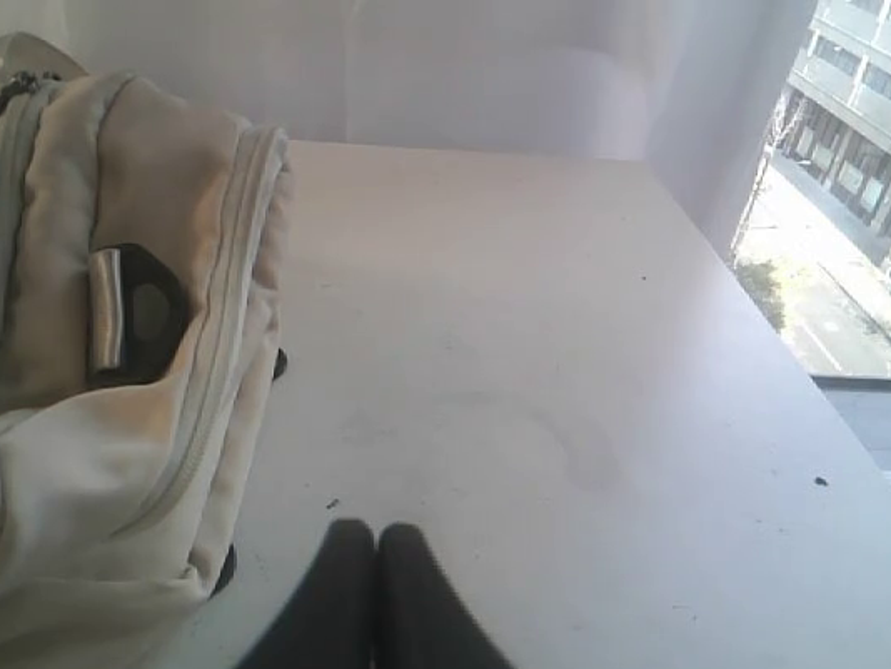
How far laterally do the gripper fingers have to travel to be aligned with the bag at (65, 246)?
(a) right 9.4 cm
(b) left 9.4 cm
(b)
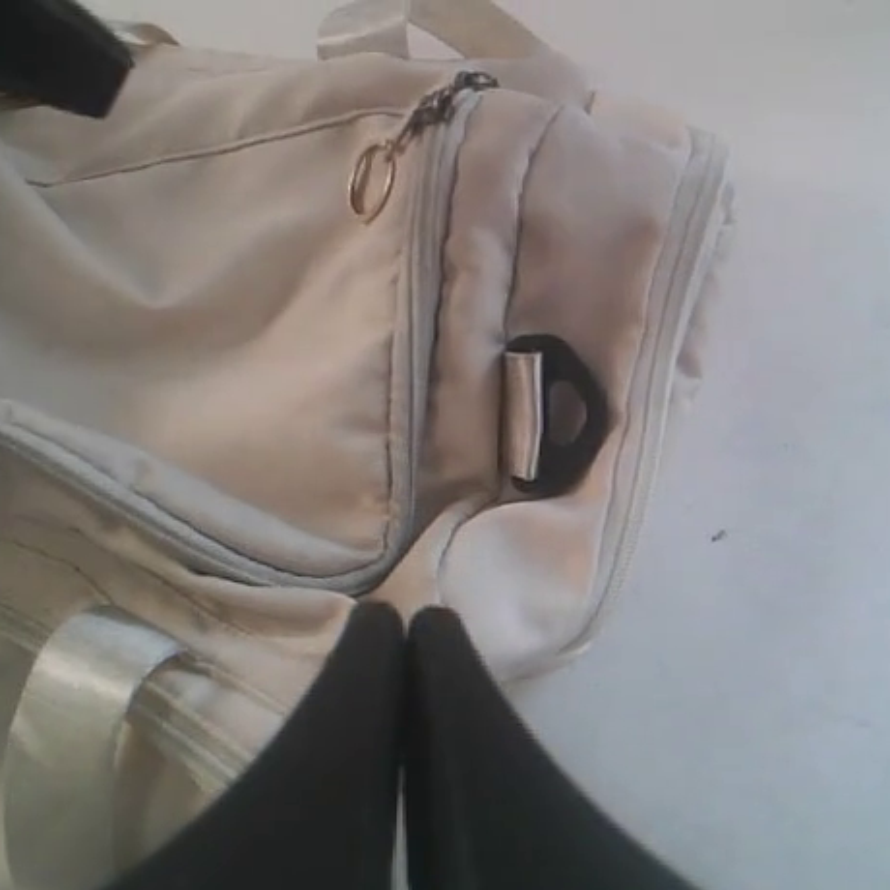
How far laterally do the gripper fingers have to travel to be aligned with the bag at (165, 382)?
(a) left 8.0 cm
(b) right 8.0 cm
(a)
